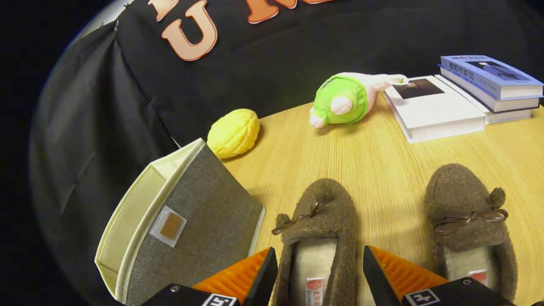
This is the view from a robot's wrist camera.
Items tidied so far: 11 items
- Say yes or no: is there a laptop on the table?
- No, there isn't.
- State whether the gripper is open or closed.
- The gripper is open.
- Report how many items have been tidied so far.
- So far, 11 items have been tidied.
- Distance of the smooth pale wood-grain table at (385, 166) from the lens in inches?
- 11.0 in.
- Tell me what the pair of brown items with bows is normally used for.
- They are shoes, normally worn on the feet.
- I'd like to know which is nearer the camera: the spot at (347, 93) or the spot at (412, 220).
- The spot at (412, 220).
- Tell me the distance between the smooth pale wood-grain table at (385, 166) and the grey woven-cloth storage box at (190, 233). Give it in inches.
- 11.8 in.
